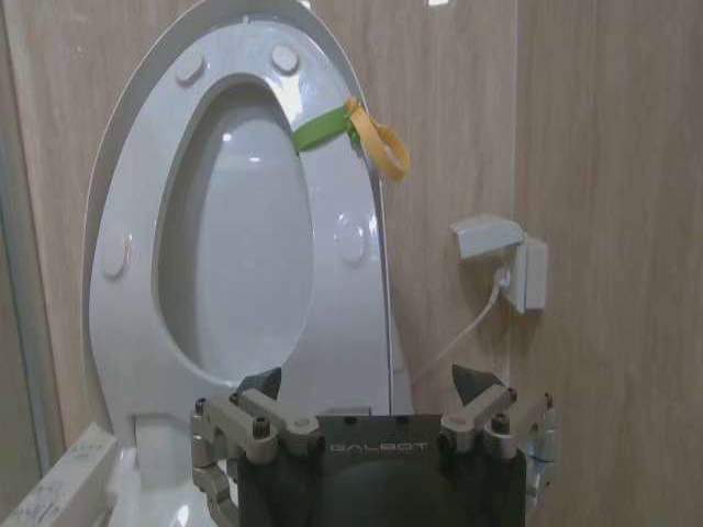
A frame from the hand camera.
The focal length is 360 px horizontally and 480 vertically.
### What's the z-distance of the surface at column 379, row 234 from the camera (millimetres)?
398mm

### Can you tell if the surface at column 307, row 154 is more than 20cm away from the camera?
yep

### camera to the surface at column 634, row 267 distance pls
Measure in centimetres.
46.2cm

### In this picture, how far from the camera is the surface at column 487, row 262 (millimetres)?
729mm

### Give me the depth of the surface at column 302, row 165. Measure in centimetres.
43.2cm

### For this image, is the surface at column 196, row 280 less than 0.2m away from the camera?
nope

